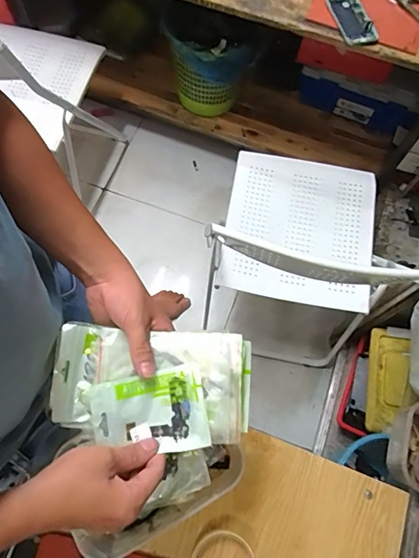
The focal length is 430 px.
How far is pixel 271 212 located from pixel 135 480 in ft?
2.658

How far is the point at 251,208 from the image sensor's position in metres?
1.102

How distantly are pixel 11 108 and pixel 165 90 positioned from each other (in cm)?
120.4

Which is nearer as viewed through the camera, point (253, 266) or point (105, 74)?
point (253, 266)

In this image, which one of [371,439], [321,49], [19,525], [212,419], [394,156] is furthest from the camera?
[394,156]

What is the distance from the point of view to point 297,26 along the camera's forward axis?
93.1 centimetres

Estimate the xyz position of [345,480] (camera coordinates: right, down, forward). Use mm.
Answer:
(192, 284, 616)

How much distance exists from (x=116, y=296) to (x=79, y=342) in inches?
2.49

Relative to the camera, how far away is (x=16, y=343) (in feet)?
1.183

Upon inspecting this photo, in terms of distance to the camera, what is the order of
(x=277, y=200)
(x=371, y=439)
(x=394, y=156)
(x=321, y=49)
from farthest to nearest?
1. (x=394, y=156)
2. (x=321, y=49)
3. (x=277, y=200)
4. (x=371, y=439)

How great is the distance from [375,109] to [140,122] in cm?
83.1

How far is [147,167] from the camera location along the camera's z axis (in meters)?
1.596

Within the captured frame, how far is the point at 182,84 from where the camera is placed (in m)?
1.385

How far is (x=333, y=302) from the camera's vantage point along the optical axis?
1.035 m

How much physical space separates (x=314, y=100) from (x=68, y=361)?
141.6cm

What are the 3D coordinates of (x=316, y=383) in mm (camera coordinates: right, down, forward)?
(329, 317, 1325)

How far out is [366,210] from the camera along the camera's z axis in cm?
111.1

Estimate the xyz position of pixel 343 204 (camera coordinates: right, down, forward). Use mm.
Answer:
(345, -195, 1101)

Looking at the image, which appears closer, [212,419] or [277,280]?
[212,419]

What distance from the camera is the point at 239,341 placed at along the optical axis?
1.555 feet

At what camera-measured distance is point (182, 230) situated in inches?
59.96

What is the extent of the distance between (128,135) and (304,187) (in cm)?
82.6

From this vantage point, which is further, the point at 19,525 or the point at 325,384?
the point at 325,384
